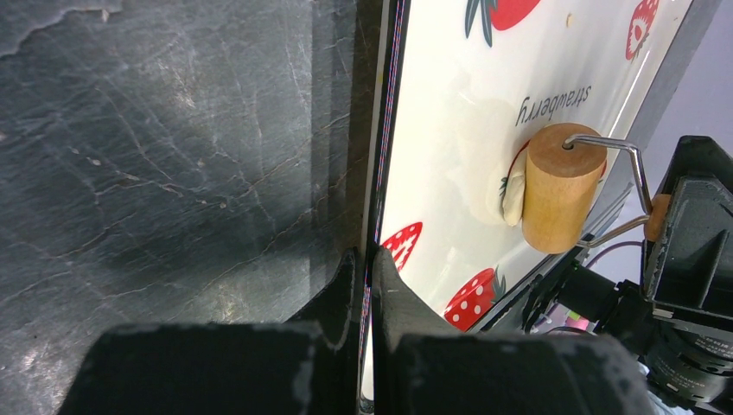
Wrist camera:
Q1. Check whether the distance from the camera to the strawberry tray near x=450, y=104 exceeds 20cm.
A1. No

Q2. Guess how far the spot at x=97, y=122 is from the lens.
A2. 0.076m

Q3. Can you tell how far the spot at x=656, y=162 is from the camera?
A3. 0.655m

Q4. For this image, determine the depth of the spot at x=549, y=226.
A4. 0.236m

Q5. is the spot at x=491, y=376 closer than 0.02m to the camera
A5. No

